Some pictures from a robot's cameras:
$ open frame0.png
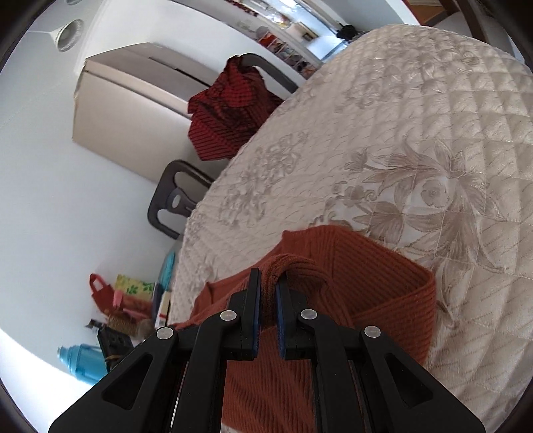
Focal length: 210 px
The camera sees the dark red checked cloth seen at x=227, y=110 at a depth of 64.7 cm.
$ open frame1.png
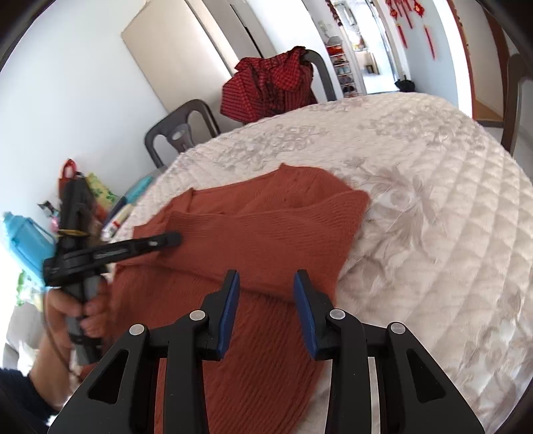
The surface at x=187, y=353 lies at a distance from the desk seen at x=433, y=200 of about 21.2 cm.
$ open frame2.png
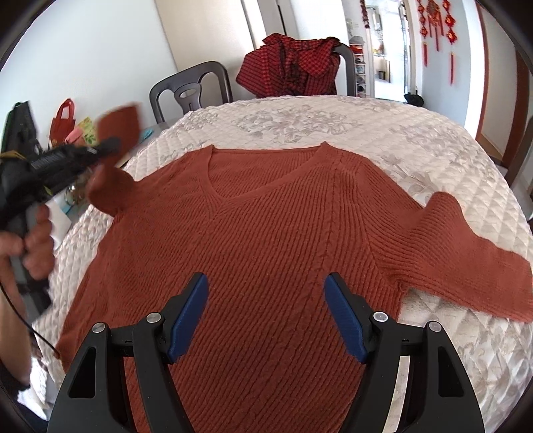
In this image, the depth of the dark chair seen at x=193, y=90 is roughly 72.2 cm.
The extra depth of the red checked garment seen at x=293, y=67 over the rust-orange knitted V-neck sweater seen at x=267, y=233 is 41.6 cm.
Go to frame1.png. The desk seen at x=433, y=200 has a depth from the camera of 14.2 cm.
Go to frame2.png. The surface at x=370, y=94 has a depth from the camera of 232.8 cm.
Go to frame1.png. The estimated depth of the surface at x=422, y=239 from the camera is 12.8 cm.
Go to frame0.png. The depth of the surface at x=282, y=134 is 34.4 cm.
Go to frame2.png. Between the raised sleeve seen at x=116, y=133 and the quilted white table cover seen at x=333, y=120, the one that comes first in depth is the raised sleeve.
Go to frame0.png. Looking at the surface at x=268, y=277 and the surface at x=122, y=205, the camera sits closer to the surface at x=268, y=277.
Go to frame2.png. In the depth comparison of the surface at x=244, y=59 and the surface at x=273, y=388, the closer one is the surface at x=273, y=388.
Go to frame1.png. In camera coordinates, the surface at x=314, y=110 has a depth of 43.7 cm.
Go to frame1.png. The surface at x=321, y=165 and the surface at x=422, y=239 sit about 16.2 cm from each other.
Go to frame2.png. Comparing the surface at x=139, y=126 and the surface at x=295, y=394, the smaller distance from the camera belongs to the surface at x=295, y=394.
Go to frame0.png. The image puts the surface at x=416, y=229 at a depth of 10.9 cm.
